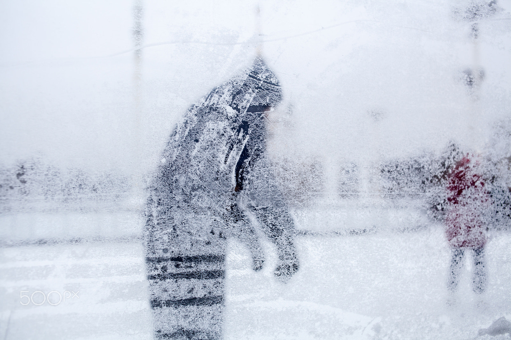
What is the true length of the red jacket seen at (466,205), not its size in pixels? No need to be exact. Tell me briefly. 80 cm.
